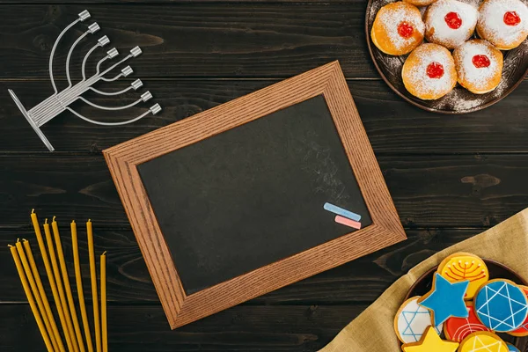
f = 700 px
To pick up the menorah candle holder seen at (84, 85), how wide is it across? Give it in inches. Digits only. 6.0
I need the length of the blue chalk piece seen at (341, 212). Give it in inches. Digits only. 2.3
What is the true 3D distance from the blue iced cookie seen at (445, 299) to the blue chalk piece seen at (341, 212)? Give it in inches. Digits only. 7.9
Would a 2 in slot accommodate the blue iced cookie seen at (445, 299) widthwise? No
